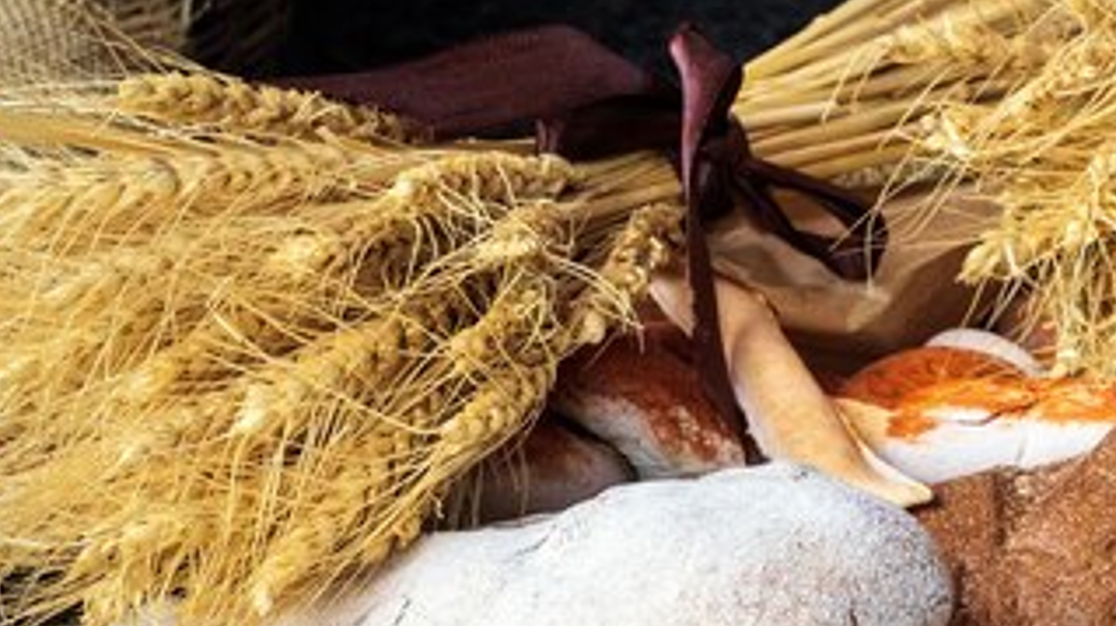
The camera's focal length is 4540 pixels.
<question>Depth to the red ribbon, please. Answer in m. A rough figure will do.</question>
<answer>1.6 m</answer>
